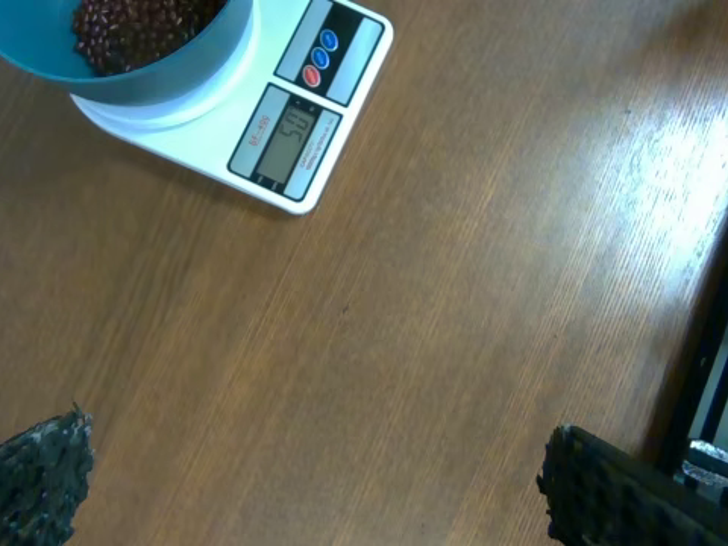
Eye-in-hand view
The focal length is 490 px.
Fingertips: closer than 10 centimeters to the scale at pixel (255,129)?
nope

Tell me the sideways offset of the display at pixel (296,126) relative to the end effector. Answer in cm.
It comes to 1.9 centimeters to the left.

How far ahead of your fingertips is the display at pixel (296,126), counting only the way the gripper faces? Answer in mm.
About 270 millimeters.

